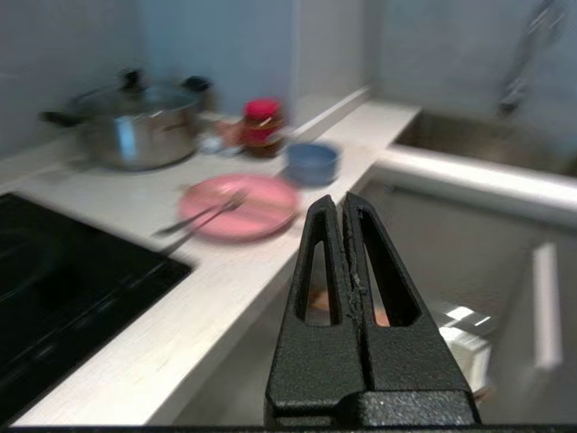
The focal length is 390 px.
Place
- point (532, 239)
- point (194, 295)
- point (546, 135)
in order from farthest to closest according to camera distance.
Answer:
point (546, 135) > point (532, 239) > point (194, 295)

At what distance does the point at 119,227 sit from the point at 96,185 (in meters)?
0.174

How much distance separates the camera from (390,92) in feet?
4.513

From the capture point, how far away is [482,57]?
118.0cm

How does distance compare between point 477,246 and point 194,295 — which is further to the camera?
point 477,246

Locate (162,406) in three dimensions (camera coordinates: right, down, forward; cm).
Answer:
(-12.4, 18.7, 38.4)

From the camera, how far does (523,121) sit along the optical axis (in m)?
1.173

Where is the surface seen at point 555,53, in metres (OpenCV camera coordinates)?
(0.772, -0.471, 1.083)

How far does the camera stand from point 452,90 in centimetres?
126.6

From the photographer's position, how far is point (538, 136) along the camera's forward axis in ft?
3.549

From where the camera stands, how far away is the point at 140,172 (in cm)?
81.2

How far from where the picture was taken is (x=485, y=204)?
78.3 cm

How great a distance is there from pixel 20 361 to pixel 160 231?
26.3 cm

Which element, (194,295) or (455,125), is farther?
(455,125)

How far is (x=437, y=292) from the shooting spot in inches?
37.61

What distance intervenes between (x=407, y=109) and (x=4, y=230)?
1074 millimetres

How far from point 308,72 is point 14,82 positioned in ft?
1.908

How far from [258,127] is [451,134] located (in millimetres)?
704

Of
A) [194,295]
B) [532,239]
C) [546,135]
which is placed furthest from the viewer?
[546,135]

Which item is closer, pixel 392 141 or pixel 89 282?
pixel 89 282

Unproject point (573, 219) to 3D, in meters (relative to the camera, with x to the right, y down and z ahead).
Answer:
(0.537, 0.005, 0.703)

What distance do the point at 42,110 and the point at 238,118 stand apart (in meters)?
0.409

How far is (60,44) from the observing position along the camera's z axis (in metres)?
0.817
